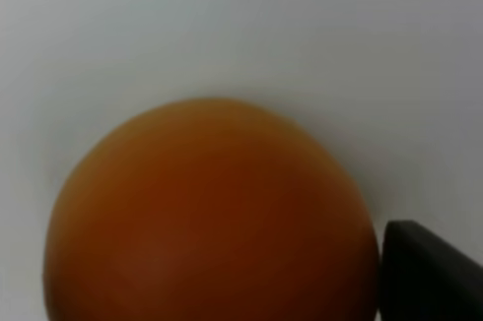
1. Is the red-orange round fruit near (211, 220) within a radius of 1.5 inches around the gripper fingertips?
Yep.
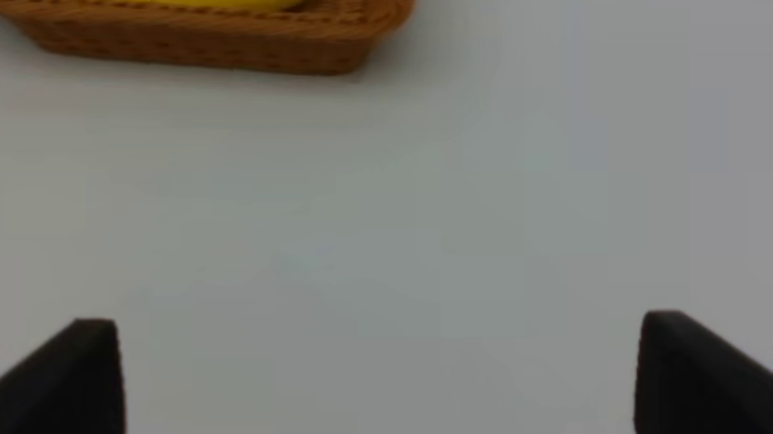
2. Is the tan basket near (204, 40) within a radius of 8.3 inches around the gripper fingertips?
Nope.
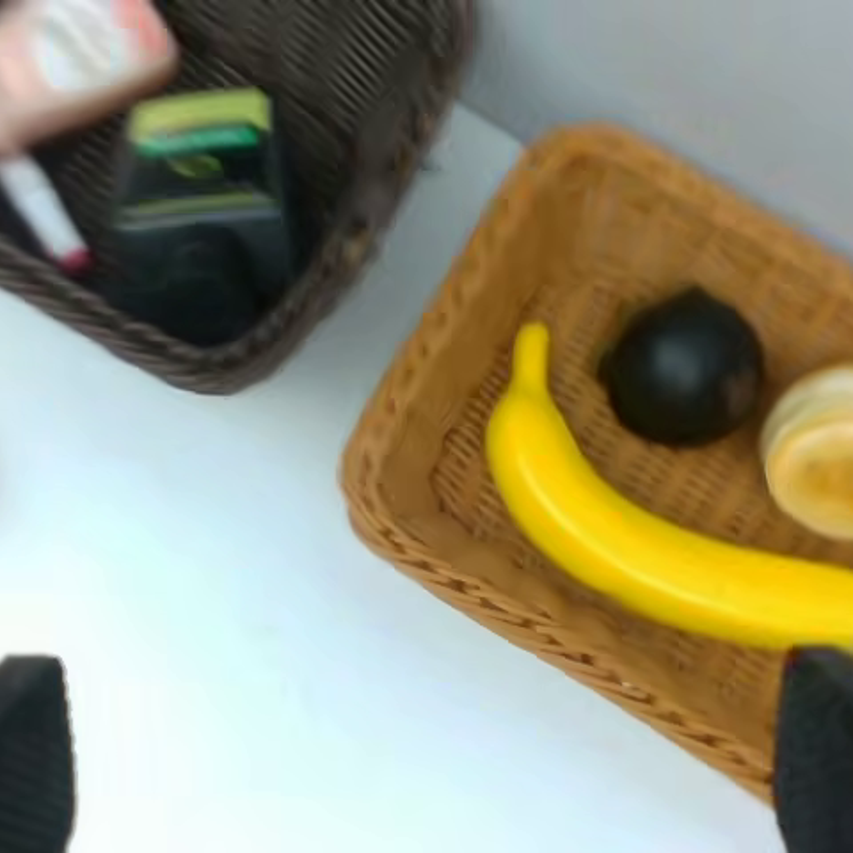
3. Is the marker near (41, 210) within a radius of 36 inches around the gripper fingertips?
Yep.
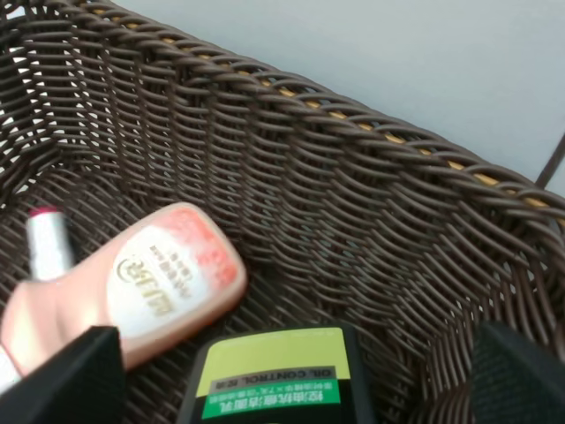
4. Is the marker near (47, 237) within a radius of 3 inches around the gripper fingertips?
Nope.
